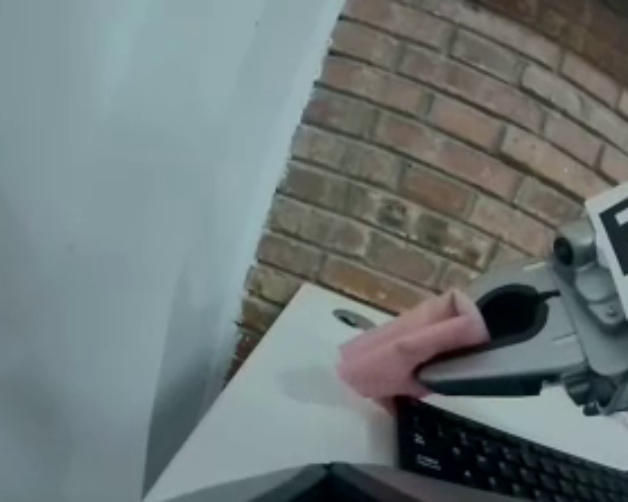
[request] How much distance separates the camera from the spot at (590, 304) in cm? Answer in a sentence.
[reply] The depth is 15.7 cm.
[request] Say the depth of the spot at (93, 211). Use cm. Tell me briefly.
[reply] 24.3 cm or so.
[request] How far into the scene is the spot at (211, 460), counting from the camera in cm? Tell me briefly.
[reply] About 15.6 cm.
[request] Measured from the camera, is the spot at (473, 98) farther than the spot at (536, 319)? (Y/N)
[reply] Y
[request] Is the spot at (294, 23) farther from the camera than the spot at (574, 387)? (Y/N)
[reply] Y
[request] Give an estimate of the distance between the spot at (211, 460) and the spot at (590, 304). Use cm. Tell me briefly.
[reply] Just about 22.6 cm.
